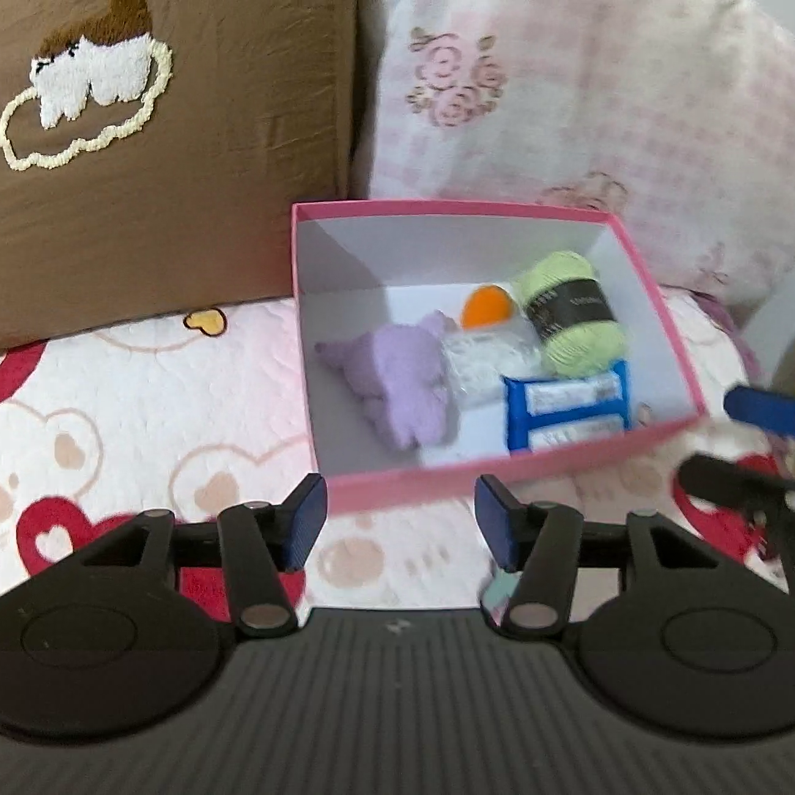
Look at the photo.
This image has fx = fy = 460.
Question: If this photo is mirrored horizontally, which side of the blue packet seen at (x=567, y=410) will the purple plush toy seen at (x=402, y=383) be on, left or right?
Answer: Right.

Question: Counting pixel columns from the left edge, does the green yarn ball seen at (x=576, y=312) sit in a lower-numbered column than the purple plush toy seen at (x=402, y=383)?
Answer: No.

